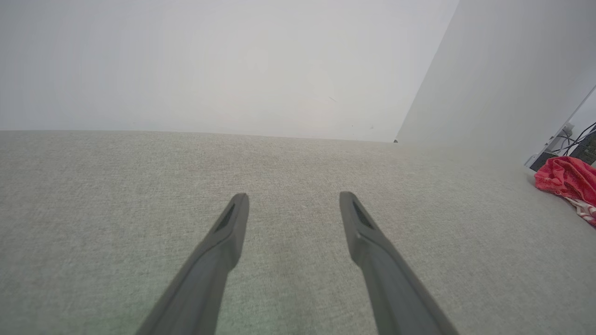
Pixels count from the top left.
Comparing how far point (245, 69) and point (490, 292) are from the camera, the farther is point (245, 69).
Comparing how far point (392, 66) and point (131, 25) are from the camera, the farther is point (392, 66).
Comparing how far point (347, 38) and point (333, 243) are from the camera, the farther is point (347, 38).
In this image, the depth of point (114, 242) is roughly 16 centimeters.
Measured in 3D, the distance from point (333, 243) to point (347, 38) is 43 centimeters.
